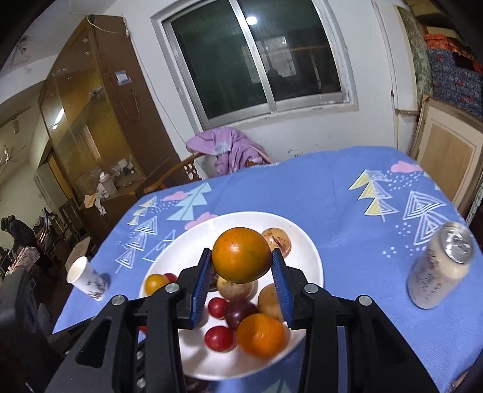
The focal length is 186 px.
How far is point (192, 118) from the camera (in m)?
1.251
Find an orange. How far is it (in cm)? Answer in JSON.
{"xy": [240, 254], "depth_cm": 10.3}
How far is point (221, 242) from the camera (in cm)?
11.0
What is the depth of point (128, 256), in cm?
37.4
